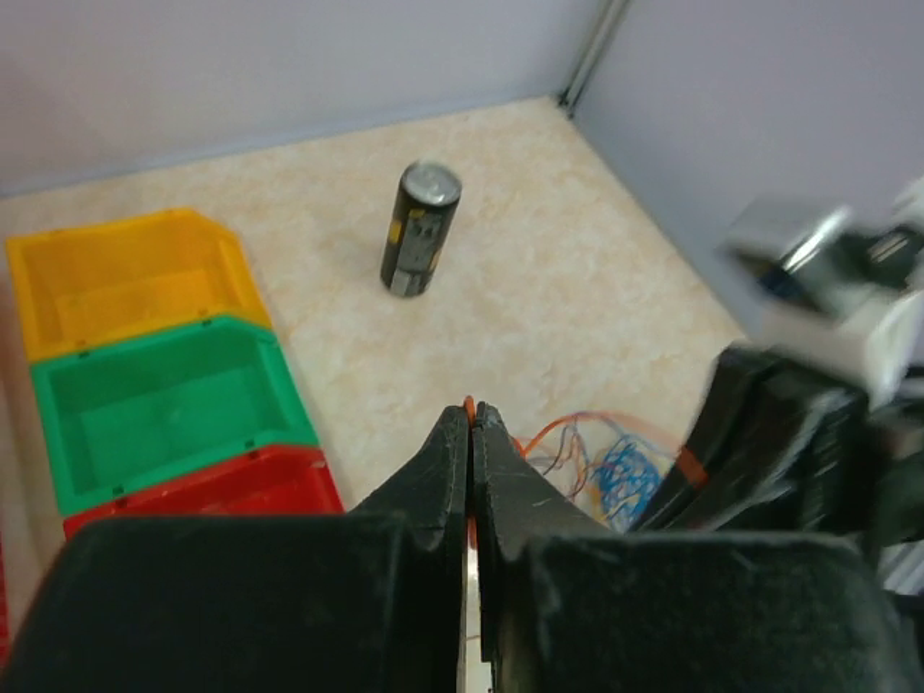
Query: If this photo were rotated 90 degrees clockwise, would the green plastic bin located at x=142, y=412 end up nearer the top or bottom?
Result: top
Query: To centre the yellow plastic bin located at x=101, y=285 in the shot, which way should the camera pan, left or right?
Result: left
